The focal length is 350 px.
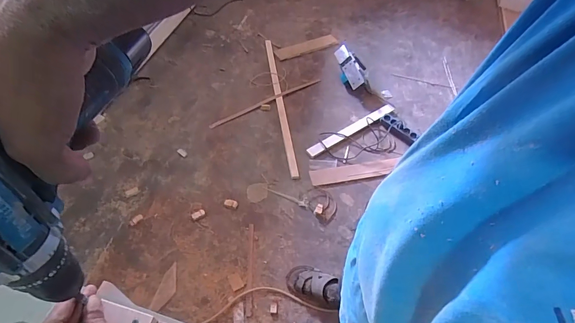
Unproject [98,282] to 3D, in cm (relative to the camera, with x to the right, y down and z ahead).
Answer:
(-72.0, 45.9, 131.5)

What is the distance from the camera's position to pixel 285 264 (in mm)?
1371

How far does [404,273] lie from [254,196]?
1.285m

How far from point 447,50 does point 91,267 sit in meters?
2.504

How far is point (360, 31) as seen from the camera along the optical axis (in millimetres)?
2465

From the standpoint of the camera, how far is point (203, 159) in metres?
1.658

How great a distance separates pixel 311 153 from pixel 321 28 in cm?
112.9

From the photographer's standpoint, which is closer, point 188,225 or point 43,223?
point 43,223

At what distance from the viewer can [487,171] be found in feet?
0.682

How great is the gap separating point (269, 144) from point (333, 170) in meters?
0.346

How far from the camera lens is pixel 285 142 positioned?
1.749 meters

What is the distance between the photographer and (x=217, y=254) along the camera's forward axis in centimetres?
138.9

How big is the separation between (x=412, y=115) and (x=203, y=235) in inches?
52.11

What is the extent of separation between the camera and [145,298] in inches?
49.59

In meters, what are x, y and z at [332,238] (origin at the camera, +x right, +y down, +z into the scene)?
(0.187, 0.324, 1.451)

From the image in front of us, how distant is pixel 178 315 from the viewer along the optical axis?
1234 mm

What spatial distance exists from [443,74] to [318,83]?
872 mm

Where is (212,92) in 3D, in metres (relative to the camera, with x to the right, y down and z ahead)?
(-0.429, -0.396, 1.979)

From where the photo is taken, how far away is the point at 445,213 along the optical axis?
24.1 cm

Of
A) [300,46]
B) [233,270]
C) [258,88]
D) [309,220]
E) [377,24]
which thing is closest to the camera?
[233,270]

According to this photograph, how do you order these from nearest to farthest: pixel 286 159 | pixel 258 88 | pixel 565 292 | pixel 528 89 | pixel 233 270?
pixel 565 292 → pixel 528 89 → pixel 233 270 → pixel 286 159 → pixel 258 88

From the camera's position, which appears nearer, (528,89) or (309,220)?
(528,89)
